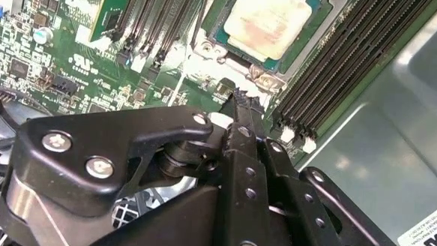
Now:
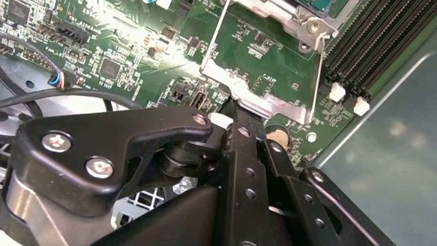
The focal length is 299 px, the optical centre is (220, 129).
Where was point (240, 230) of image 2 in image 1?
on the gripper
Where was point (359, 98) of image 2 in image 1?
[307, 138]
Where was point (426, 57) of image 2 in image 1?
[362, 106]
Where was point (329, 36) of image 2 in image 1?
[280, 88]
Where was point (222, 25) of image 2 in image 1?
[189, 78]
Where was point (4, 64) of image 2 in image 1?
[7, 105]
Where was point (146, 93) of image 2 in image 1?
hidden
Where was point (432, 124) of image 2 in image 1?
[360, 166]
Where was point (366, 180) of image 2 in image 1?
hidden
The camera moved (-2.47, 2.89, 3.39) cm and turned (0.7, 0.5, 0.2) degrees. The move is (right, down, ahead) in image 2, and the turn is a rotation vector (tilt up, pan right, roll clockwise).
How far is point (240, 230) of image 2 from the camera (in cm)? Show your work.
Same point in image 1: it moves with the camera, so can't triangulate
Depth by eye ≈ 6.8 cm
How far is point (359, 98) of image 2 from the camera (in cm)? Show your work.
Same point in image 1: (307, 138)
Lens distortion: small
Corrected for the turn = (307, 138) rotated by (-0.7, -0.5, -0.2) degrees = (304, 141)
Disparity in x = 304 - 359 = -55 px
Pixels from centre = 304 - 220 = 84 px
Depth = (focal length × move right - pixels from centre × move ahead) / disparity = (299 × (-2.47) - 84 × 3.39) / (-55) = (-738.53 - 284.76) / (-55) = -1023.29 / (-55) = 18.6 cm
